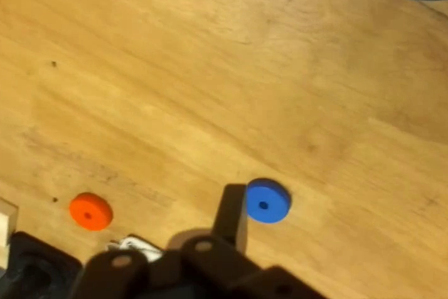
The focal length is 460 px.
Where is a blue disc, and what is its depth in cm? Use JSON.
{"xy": [268, 201], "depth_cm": 35.0}
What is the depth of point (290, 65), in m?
0.29
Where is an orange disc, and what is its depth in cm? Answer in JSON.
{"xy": [91, 212], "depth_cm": 41.2}
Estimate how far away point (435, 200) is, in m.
0.32
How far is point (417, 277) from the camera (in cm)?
36.6
